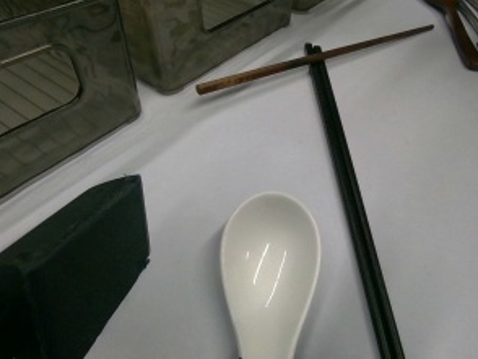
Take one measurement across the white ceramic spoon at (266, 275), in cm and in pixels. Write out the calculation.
Physical size ~ 3.9 cm
Endpoints: (221, 275), (317, 275)
Size in pixels = 317 - 221 = 96 px
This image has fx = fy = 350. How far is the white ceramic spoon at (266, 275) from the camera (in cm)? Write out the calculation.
Depth = focal length * physical size / size in pixels = 350 * 3.9 / 96 = 14.2 cm
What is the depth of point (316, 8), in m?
0.345
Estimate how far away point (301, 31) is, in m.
0.312
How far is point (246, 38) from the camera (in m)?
0.272
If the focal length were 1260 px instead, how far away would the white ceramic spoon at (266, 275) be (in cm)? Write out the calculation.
Depth = focal length * physical size / size in pixels = 1260 * 3.9 / 96 = 51.2 cm
